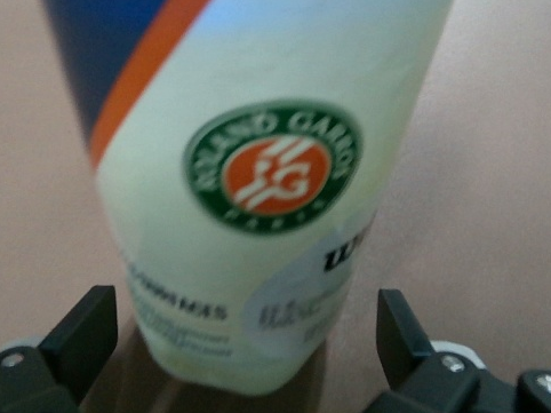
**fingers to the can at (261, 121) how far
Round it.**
The fingertips are 12 centimeters from the can at (261, 121).

